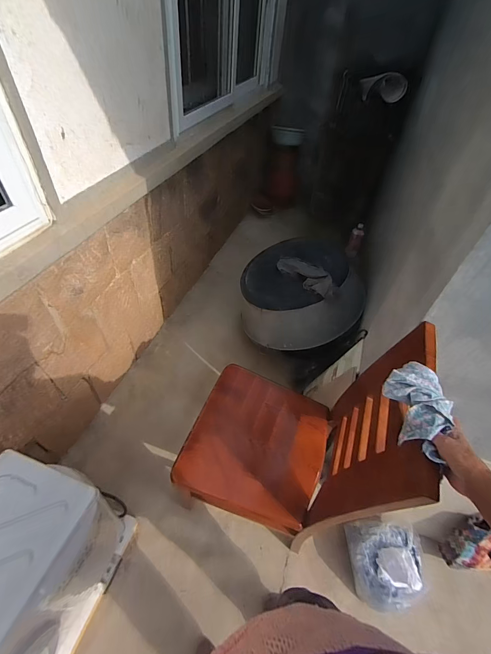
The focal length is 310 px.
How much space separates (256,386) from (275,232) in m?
1.647

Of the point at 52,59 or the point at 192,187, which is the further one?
the point at 192,187

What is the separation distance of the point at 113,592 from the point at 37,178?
1.326 metres

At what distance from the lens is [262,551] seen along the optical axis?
1.159m

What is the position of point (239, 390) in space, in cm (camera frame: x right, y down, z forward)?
(-2.1, 22.1, 107.6)

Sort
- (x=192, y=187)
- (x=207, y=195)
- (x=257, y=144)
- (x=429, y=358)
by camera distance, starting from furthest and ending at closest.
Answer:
(x=257, y=144)
(x=207, y=195)
(x=192, y=187)
(x=429, y=358)

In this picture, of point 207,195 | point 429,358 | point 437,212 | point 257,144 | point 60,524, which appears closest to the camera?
point 429,358

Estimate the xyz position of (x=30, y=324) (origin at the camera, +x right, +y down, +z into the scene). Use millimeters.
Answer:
(-635, -7, 932)

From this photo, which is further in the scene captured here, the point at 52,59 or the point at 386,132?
the point at 386,132

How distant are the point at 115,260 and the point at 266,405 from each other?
2.628 ft

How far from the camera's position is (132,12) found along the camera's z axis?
924 mm

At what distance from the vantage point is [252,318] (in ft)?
4.907

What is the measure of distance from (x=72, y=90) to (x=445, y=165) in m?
1.047

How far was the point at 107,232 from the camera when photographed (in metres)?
1.112

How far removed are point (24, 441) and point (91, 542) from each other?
1.571ft

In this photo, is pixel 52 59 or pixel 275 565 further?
pixel 275 565

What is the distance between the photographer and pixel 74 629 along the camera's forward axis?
37.78 inches

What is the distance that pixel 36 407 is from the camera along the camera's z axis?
3.521 ft

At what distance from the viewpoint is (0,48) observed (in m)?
0.649

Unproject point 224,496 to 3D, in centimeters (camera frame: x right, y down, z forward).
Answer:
(-5.8, 47.9, 87.9)

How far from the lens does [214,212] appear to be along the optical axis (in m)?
2.016

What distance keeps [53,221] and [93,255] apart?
199 mm

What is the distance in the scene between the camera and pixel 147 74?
1068mm
